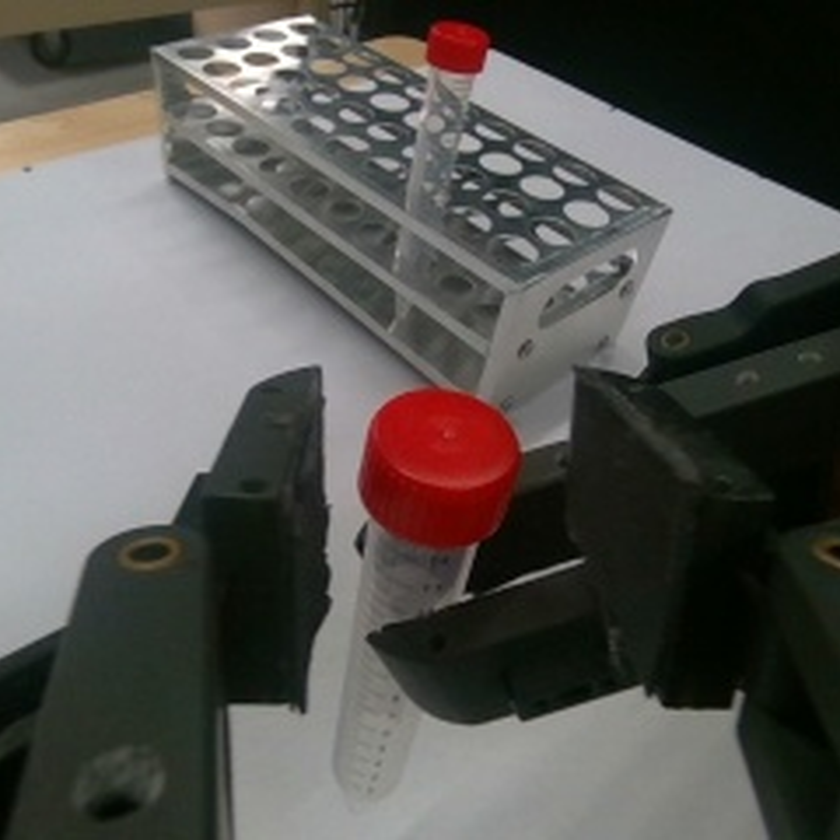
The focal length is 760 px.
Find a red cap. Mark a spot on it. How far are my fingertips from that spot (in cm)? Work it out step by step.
Where the fingertips would meet: pixel (439, 463), depth ≈ 11.2 cm
Red cap: pixel (439, 463), depth ≈ 9.8 cm
Forward = object depth − fingertip depth = 9.8 − 11.2 = -1.4 cm
Right of the fingertips ≈ -0.1 cm
Down from the fingertips ≈ -0.1 cm
Straight-line distance = √(forward² + right² + down²) = √((-1.4)² + (-0.1)² + (-0.1)²) = 1.4 cm
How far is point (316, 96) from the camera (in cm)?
35.5
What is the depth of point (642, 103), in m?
1.114
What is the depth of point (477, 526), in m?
0.100
